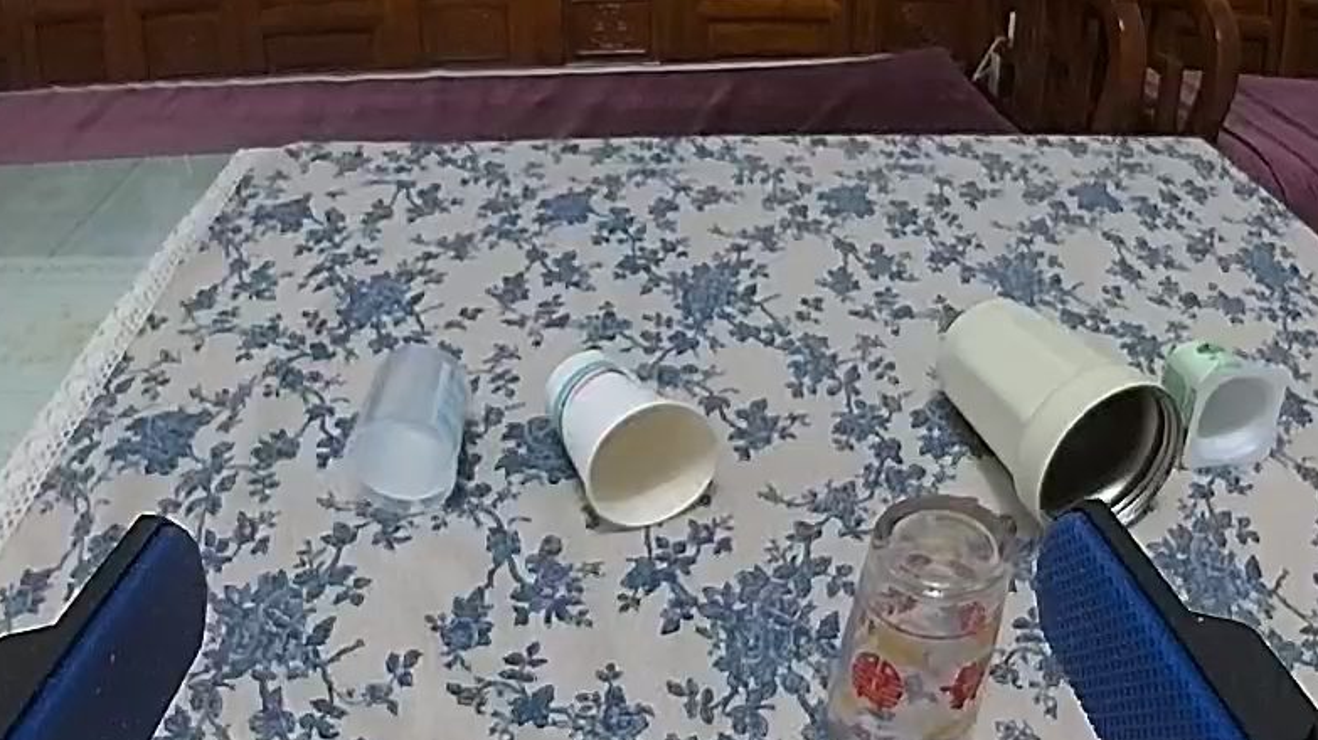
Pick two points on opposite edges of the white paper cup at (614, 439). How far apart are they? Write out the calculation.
Physical span ≈ 6.3 cm
Endpoints: (571, 460), (689, 405)
Span in pixels = sqrt((689 - 571)^2 + (460 - 405)^2) = 130 px
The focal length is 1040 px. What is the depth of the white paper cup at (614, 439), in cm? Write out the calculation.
Depth = focal length * physical span / span in pixels = 1040 * 6.3 / 130 = 50.4 cm
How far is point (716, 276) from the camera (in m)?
0.741
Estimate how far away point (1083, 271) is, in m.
0.739
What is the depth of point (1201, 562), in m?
0.456
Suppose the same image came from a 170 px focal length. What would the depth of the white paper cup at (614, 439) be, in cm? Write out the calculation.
Depth = focal length * physical span / span in pixels = 170 * 6.3 / 130 = 8.2 cm
